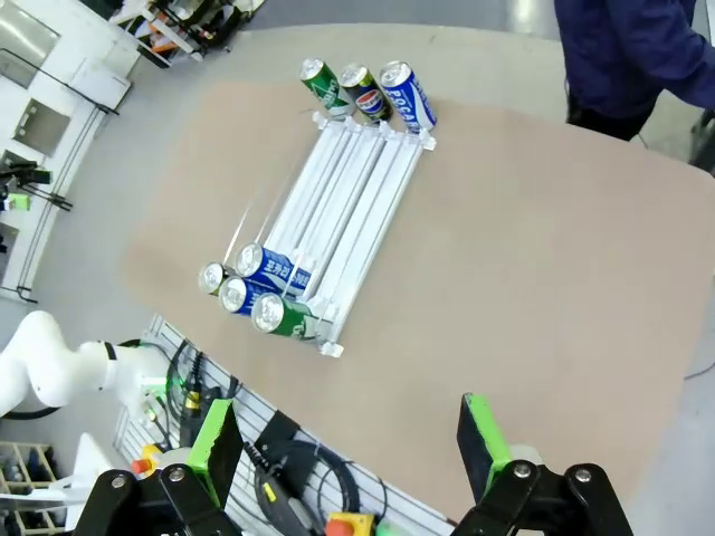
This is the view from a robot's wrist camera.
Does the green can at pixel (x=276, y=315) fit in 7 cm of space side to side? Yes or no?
Yes.
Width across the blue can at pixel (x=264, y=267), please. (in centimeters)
5.0 cm.
